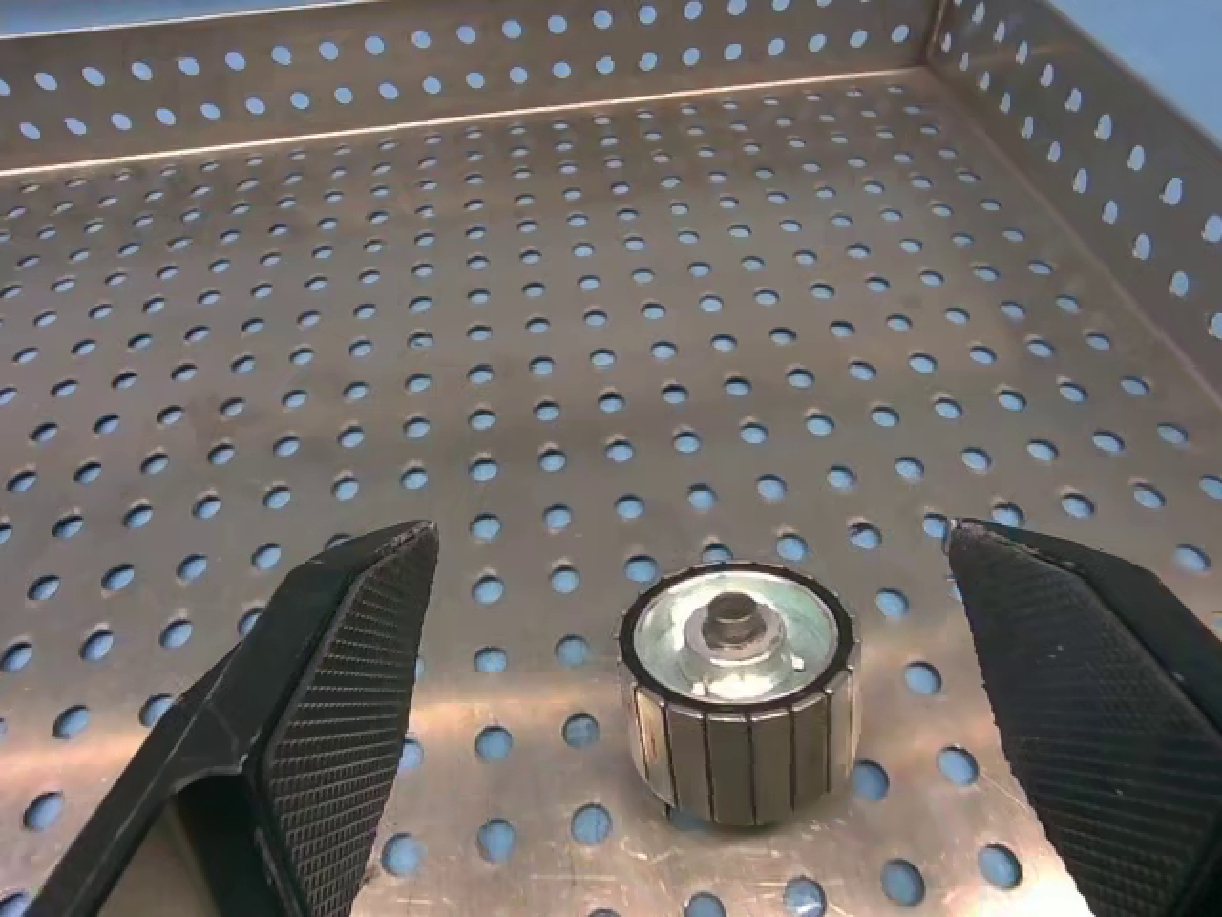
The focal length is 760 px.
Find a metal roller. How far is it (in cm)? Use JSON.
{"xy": [739, 654], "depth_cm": 13.3}
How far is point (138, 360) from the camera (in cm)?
22.5
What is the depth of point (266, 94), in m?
0.284
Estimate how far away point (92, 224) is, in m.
0.271
